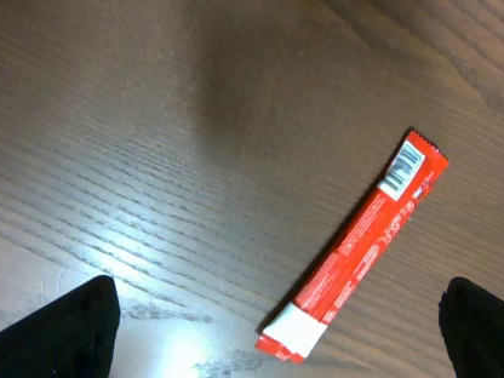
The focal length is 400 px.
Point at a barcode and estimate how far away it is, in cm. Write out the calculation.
Pixel: (410, 159)
Endpoints: (388, 194), (415, 149)
Size in the image = √((415 - 388)² + (194 - 149)²) = 52 px
Physical size ≈ 3.2 cm
Distance from the camera = focal length × physical size / size in the image = 400 × 3.2 / 52 = 24.6 cm
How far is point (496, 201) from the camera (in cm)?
25.0
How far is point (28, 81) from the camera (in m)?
0.200
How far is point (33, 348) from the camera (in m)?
0.064
